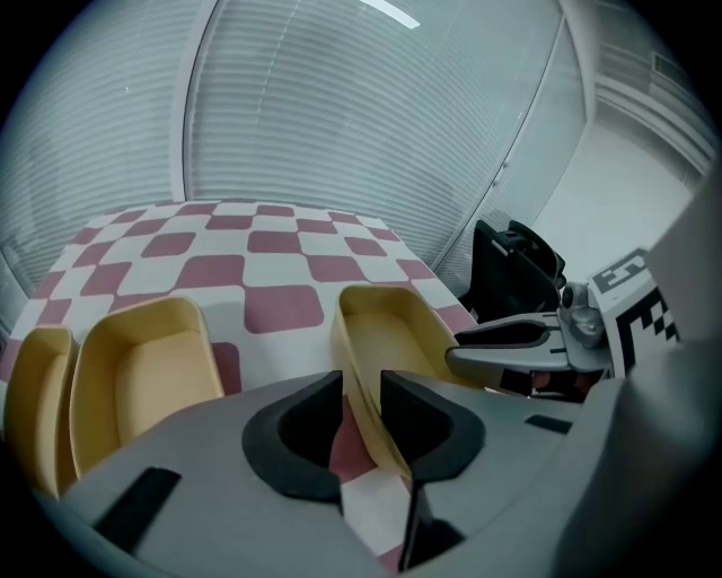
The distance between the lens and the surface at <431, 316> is 17.7 centimeters.
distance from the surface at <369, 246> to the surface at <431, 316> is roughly 21.8 centimeters
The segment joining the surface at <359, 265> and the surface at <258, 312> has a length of 17.4 centimeters.
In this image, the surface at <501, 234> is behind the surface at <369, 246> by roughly 14.1 centimeters.
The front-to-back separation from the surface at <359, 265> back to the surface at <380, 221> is 21.4 centimeters.
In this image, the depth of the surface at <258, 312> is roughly 16.1 centimeters.
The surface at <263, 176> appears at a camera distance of 34.2 centimeters.
